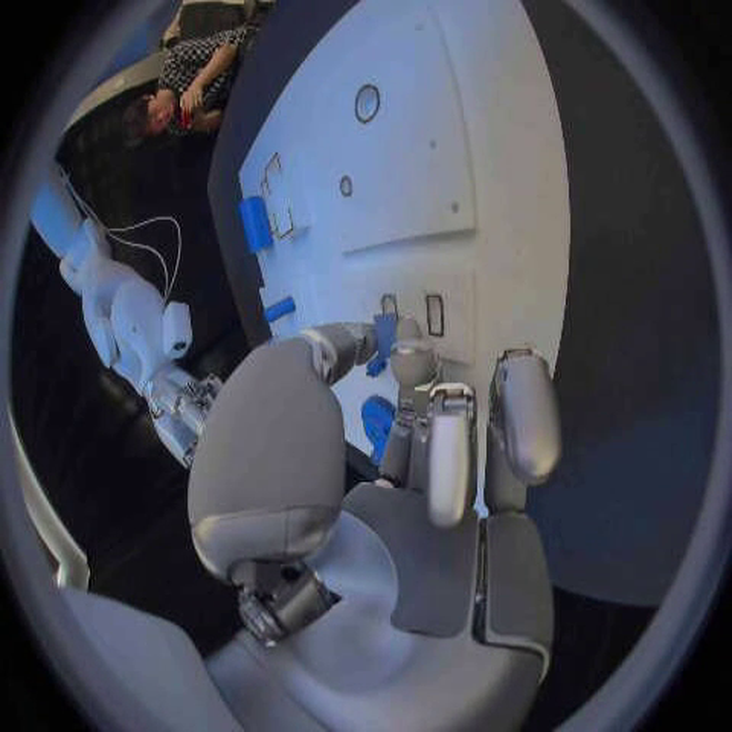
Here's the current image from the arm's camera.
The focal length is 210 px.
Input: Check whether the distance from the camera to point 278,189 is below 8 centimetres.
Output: No.
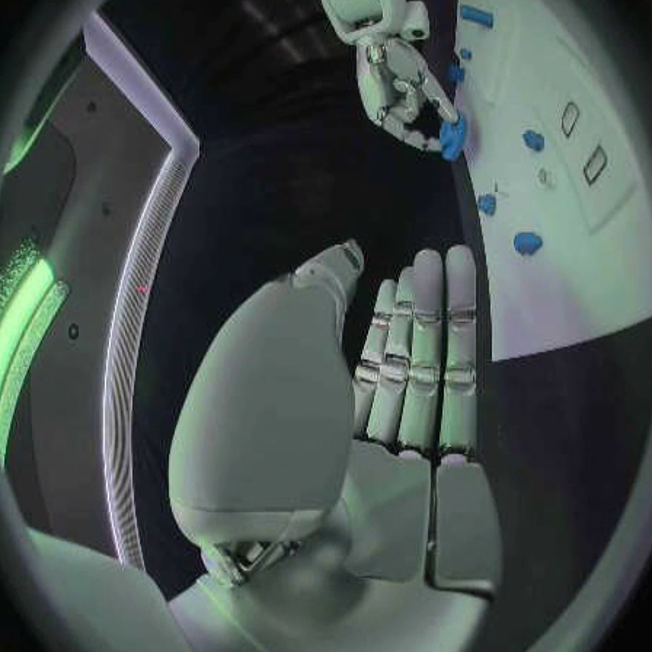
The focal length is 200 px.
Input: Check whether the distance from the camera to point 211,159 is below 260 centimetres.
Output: Yes.
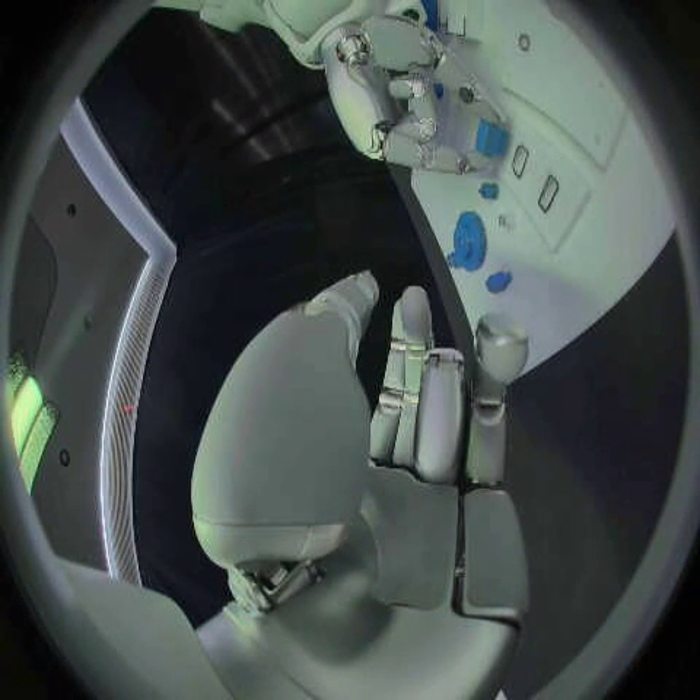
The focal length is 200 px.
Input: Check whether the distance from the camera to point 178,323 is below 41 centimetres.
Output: No.
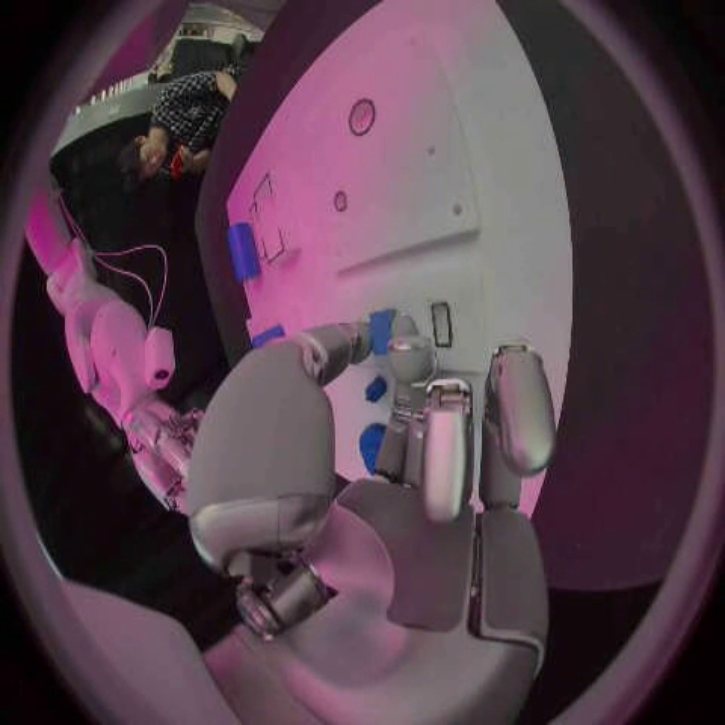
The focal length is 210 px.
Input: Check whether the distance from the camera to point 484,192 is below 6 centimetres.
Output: No.
